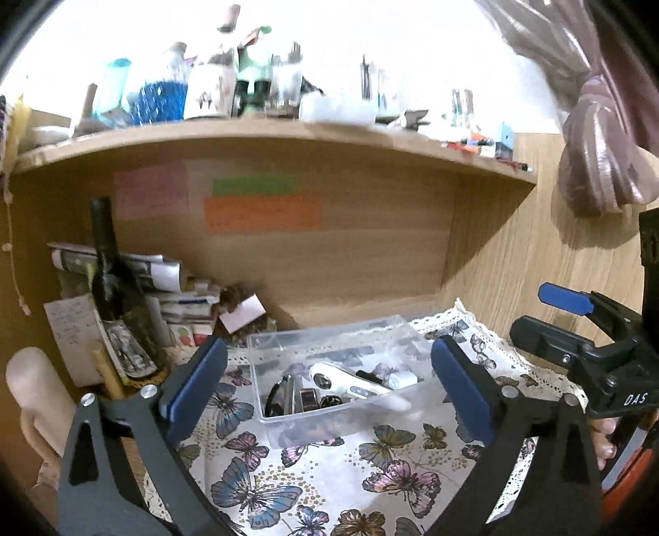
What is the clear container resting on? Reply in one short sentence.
It rests on a white cloth printed with butterflies and edged with lace.
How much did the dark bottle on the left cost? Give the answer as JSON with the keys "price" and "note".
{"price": null, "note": "The photo doesn't show what the bottle cost."}
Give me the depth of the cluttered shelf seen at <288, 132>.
19.1 cm
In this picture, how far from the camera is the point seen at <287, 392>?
32.2 cm
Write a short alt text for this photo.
A two-fingered gripper faces a clear plastic container of small items in a wooden corner nook with a crowded shelf above.
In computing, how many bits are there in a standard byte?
Eight bits
